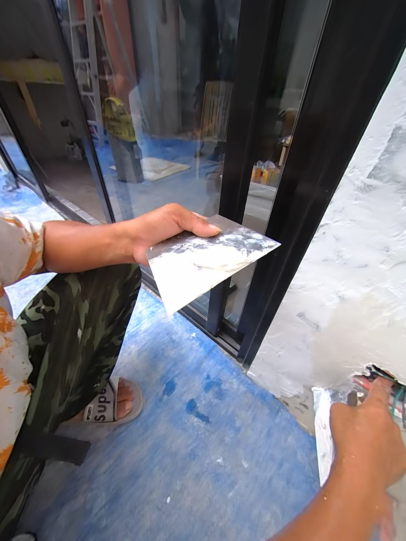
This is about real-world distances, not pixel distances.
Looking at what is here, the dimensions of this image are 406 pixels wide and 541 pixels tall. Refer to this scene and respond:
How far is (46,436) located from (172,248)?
28.5 centimetres

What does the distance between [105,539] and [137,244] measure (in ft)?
1.828

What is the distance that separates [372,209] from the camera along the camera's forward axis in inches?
8.53

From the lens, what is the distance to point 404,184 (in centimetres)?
19.1

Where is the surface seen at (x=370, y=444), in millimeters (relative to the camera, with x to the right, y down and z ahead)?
(212, 221, 251)

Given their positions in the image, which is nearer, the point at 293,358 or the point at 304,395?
the point at 293,358

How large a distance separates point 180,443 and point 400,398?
45.1cm

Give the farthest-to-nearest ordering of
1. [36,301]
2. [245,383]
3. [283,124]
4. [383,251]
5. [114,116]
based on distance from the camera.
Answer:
[114,116]
[283,124]
[245,383]
[36,301]
[383,251]

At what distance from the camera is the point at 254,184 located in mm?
1677

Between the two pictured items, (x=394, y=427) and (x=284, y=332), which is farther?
(x=284, y=332)

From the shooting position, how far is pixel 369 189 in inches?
8.21

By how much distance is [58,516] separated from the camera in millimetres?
392

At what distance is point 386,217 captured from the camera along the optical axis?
21.3 cm

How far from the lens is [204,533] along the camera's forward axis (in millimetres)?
386

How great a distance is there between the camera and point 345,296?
0.282m

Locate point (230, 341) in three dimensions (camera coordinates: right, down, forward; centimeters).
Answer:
(9.6, 24.3, 67.7)

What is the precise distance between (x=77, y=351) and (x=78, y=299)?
0.291 feet

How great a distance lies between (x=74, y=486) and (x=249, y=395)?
43.9cm

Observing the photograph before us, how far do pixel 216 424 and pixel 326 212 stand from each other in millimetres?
560

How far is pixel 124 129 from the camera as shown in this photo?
174.1 centimetres

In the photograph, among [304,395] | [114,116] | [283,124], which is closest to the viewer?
[304,395]

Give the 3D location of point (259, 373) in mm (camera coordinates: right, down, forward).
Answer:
(155, 281, 537)
